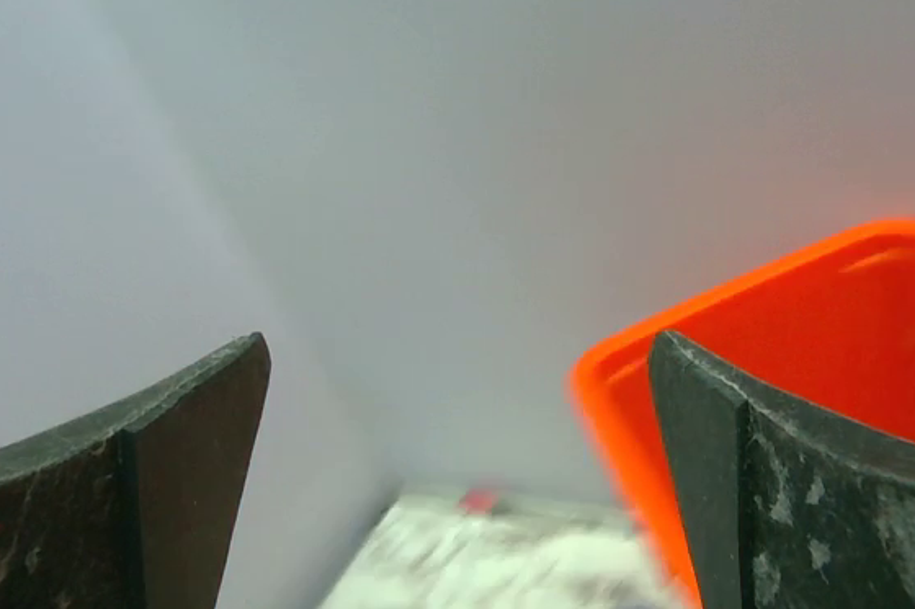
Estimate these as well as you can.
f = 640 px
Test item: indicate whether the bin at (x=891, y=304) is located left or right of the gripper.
Right.
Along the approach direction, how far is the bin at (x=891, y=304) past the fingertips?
Approximately 19.8 centimetres.
